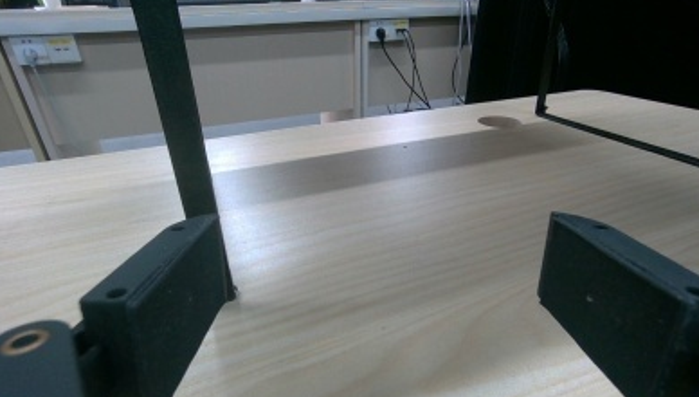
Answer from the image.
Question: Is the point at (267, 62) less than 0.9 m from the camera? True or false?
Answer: false

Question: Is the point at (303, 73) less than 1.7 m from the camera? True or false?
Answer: true

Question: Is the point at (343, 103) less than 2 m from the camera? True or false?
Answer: true

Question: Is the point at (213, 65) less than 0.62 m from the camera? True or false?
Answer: false

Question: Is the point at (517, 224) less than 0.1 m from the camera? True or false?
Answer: false

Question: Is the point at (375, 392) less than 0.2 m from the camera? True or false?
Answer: true

